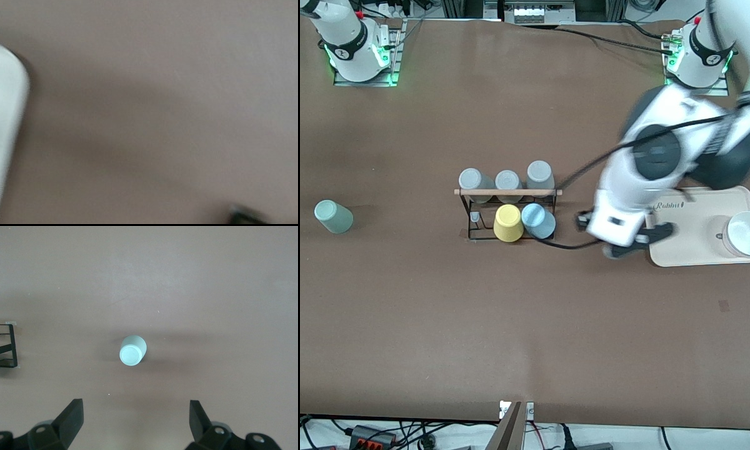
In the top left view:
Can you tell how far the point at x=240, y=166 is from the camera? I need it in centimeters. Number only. 40.2
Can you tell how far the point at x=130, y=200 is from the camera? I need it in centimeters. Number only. 41.4
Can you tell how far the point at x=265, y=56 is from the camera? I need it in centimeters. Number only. 38.5
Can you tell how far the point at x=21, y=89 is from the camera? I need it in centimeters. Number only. 40.0
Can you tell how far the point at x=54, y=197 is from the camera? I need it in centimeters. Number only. 41.7
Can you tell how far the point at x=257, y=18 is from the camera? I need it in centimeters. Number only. 38.0
